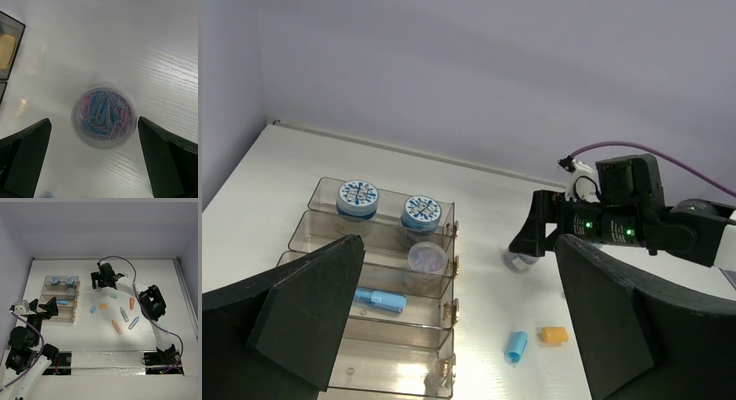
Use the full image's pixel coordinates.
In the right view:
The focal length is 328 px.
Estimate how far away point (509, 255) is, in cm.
59.0
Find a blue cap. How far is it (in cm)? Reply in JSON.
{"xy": [516, 345], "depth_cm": 47.2}
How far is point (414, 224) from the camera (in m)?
0.516
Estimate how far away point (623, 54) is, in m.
0.671
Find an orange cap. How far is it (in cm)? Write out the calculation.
Pixel: (553, 335)
Edge pixels: (540, 335), (567, 335)
Size in the image = 567 - 540 = 27 px
True size ≈ 4.3 cm
Depth = focal length · true size / size in the image = 328 · 4.3 / 27 = 52.2 cm
